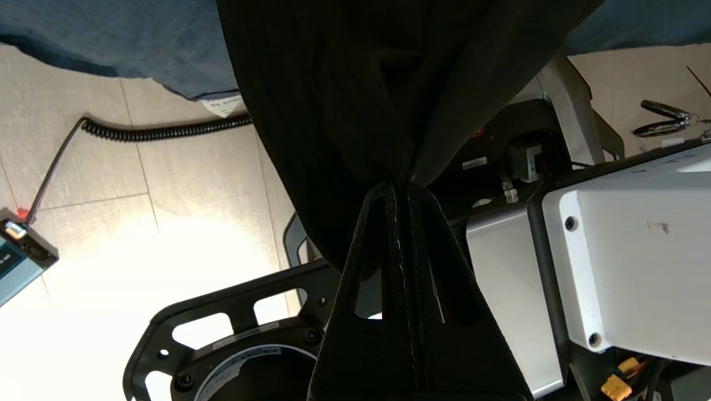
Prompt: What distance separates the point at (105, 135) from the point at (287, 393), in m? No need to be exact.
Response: 0.66

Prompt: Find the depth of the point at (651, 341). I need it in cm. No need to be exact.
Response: 26

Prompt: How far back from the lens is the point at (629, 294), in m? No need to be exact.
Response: 0.26

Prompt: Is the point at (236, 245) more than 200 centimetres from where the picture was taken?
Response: No.

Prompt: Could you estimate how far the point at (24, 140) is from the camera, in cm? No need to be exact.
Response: 68

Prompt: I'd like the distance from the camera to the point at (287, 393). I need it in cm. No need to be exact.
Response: 21

